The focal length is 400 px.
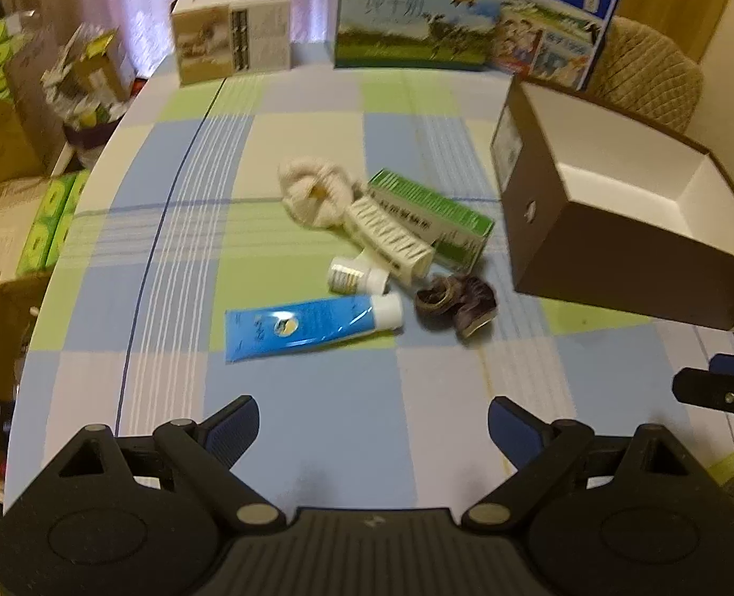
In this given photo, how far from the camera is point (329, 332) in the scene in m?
0.294

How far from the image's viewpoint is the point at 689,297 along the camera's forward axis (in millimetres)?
314

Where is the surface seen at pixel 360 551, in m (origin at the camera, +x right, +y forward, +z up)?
(-0.001, 0.052, -0.039)

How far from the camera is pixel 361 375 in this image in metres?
0.293

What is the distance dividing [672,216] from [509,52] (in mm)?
417

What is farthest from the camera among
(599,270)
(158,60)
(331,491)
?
(158,60)

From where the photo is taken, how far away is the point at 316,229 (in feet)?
1.222

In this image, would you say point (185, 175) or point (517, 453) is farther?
point (185, 175)

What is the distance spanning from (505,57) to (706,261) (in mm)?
552

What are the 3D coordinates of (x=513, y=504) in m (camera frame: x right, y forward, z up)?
(0.026, 0.062, -0.037)

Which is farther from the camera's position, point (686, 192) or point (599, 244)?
point (686, 192)

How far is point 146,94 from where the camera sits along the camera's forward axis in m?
0.500

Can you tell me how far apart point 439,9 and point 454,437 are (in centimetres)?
60.9

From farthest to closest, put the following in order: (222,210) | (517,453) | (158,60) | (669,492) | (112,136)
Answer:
(158,60) → (112,136) → (222,210) → (517,453) → (669,492)

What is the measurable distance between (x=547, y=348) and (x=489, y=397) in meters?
0.076

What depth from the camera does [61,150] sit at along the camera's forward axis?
2.938ft

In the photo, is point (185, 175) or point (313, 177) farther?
point (185, 175)

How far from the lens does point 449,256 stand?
0.344m

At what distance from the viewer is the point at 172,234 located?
1.162ft

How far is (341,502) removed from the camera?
9.38 inches

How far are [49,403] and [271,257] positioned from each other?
243 millimetres

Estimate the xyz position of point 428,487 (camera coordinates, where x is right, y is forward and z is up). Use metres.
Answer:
(0.042, 0.249, -0.130)

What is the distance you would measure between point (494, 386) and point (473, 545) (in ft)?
0.853
